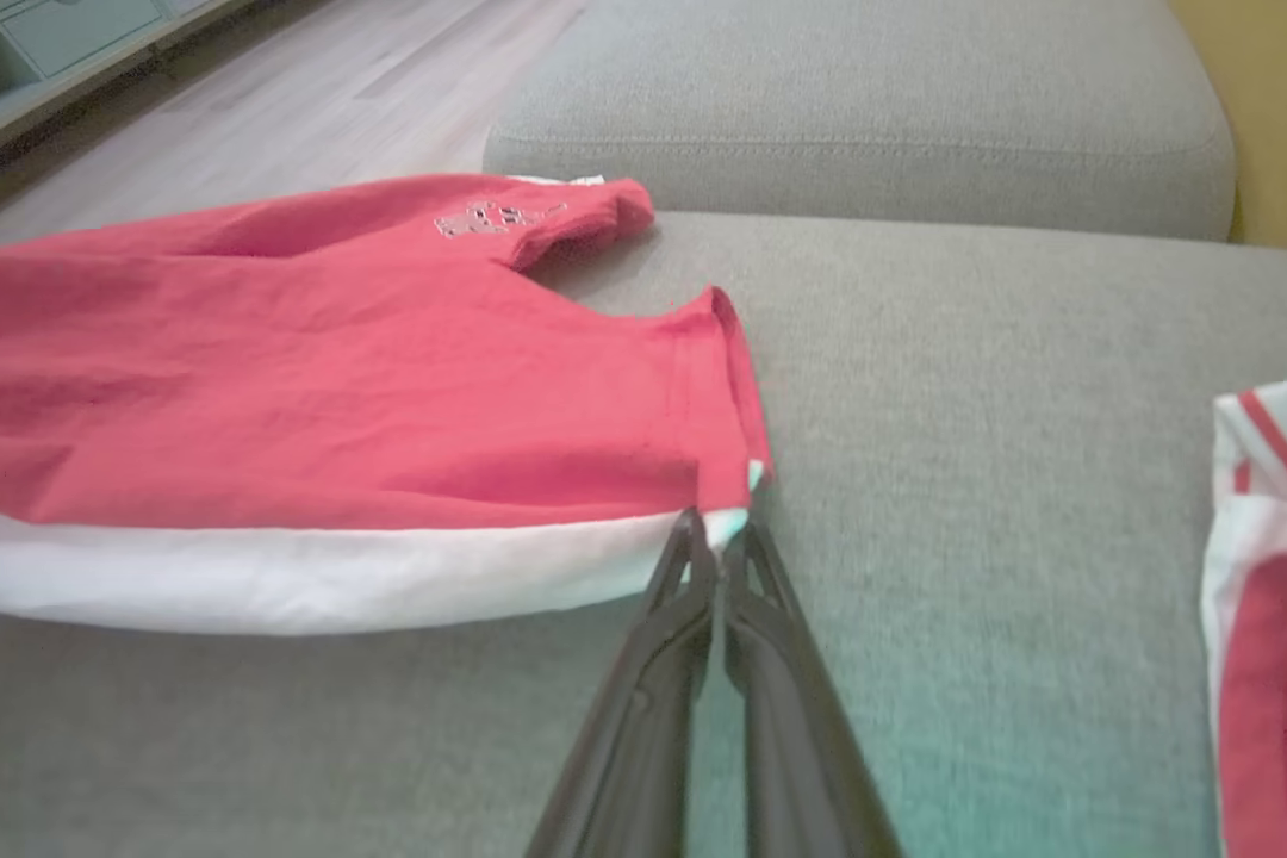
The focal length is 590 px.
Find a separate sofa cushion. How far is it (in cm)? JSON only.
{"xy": [968, 111], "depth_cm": 37.0}
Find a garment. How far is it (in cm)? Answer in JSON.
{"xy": [306, 433], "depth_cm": 16.1}
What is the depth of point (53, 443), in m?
0.152
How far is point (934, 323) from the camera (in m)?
0.206
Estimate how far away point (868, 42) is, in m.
0.410
